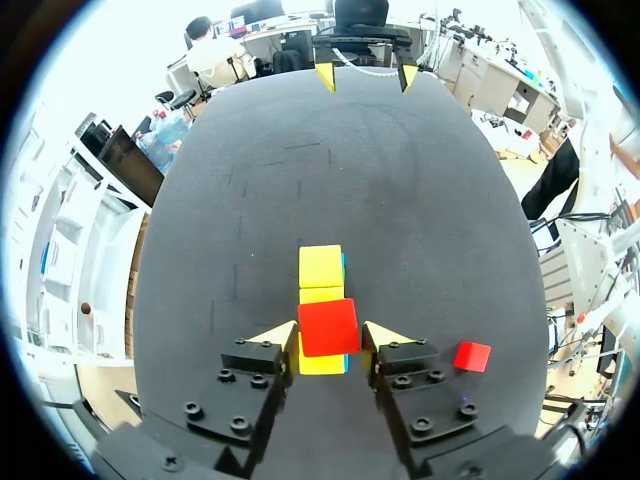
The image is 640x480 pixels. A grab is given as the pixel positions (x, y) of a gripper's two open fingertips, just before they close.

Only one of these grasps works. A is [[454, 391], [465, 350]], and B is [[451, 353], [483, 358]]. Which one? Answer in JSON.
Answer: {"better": "B", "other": "finger_hits_object"}

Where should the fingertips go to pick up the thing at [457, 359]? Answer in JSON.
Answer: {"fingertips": [[451, 383], [484, 332]]}

